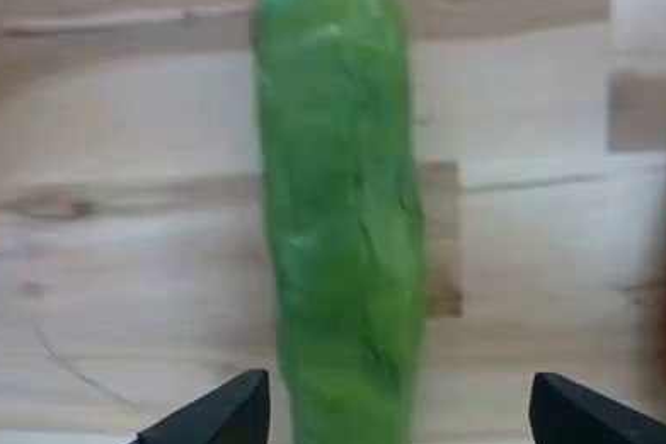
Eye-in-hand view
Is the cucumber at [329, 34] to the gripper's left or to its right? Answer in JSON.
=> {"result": "left"}
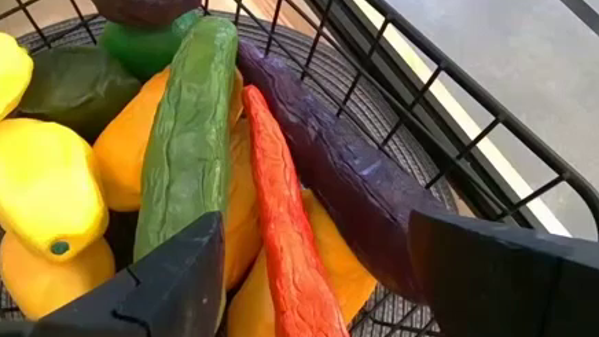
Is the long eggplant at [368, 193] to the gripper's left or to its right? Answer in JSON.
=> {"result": "right"}
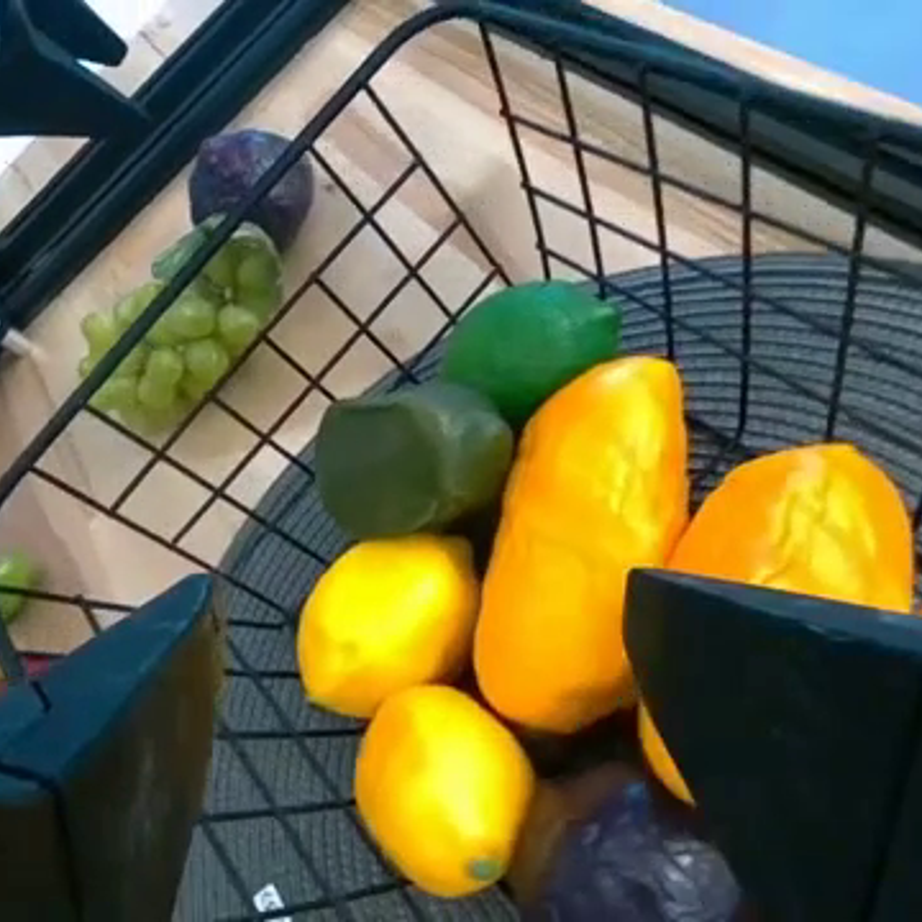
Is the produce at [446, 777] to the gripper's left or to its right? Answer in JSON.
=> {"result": "right"}
